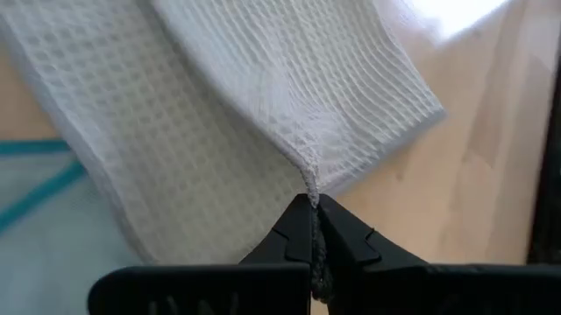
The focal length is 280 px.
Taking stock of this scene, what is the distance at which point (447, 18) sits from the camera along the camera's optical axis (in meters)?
0.275

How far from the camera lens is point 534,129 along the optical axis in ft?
0.955

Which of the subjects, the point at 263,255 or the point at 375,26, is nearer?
the point at 263,255

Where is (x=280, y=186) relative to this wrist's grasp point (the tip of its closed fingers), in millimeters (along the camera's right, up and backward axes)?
(-12, 4, -49)

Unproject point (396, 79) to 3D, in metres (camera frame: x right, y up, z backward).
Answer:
(0.082, 0.059, -0.205)

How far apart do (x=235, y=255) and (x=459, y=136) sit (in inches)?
8.28

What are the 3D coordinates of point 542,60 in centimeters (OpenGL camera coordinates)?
(31.0, 11.9, -33.7)

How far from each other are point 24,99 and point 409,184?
22.4cm

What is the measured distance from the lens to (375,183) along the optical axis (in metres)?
0.191

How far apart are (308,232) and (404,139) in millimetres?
148

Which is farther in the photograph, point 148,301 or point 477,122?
point 477,122

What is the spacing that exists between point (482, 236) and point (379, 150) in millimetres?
119

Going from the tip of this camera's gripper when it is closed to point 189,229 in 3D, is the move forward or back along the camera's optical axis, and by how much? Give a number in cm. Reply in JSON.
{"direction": "forward", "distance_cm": 2.6}

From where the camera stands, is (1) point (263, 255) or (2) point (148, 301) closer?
(2) point (148, 301)

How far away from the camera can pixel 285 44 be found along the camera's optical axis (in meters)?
0.178

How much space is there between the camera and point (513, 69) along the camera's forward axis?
30.4 cm

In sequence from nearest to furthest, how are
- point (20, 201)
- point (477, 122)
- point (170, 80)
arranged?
point (20, 201)
point (170, 80)
point (477, 122)

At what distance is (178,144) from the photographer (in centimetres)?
14.2

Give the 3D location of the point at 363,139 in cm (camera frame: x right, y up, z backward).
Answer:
(5.2, 1.3, -18.3)

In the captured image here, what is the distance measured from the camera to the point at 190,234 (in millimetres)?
135

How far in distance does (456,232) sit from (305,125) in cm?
14.4

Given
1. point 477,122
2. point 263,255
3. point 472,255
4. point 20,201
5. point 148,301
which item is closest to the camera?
point 148,301

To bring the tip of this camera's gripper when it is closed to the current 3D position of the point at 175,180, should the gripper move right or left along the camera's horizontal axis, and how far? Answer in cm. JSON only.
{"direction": "left", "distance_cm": 6.2}

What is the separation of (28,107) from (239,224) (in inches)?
4.29

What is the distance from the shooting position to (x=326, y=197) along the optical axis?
0.101m

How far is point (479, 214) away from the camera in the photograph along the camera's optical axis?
225mm

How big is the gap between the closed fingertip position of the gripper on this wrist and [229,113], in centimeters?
7.6
